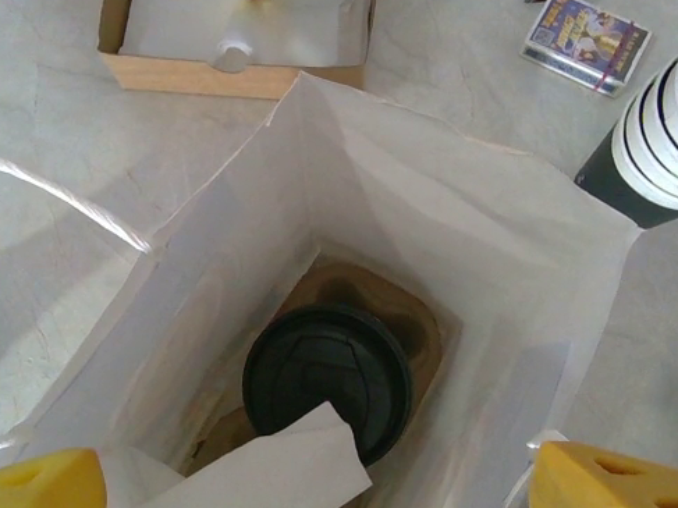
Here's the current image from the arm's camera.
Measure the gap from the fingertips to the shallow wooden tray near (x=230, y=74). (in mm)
393
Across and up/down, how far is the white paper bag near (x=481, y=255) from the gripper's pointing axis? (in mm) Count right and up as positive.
[72, -24]
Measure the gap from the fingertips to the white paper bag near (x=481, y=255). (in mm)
162
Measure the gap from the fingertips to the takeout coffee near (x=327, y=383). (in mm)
180
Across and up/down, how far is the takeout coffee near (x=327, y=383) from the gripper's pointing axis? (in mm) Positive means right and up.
[8, -98]
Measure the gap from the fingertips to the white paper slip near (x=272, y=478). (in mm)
155
